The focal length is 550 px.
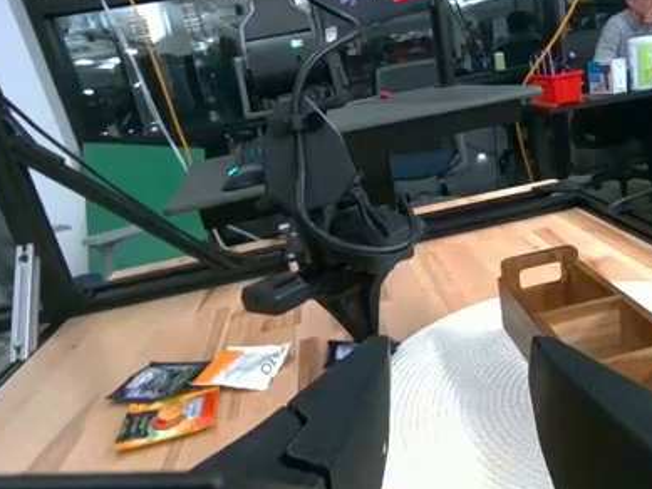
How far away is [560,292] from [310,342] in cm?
24.6

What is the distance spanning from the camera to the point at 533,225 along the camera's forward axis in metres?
0.718

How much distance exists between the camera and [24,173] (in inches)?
28.63

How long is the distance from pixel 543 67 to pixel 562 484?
2639mm

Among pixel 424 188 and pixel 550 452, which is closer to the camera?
pixel 550 452

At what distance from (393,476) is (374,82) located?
3150 millimetres

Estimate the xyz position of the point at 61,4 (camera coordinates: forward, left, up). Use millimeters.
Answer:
(3436, 1474, 1364)

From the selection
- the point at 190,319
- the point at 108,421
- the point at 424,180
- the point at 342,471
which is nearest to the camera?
the point at 342,471

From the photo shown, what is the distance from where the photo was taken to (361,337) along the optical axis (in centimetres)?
50.4

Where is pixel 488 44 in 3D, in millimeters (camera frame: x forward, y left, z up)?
(3316, -1014, 1249)

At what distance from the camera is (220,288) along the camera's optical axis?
0.755 metres

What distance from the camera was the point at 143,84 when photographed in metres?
3.526

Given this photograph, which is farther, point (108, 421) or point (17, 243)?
point (17, 243)

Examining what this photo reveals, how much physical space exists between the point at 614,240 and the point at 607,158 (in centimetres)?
243.0

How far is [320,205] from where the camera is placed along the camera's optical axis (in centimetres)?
39.0

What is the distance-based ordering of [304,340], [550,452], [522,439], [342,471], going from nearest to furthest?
[342,471] → [550,452] → [522,439] → [304,340]

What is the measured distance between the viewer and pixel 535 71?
240.5 cm

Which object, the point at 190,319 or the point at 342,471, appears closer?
the point at 342,471

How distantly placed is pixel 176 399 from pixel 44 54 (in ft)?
11.609

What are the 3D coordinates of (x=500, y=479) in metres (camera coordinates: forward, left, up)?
(0.308, -0.103, -0.140)

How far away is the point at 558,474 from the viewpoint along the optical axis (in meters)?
0.084

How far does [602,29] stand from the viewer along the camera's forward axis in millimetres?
2302

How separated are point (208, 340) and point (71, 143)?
3307 millimetres
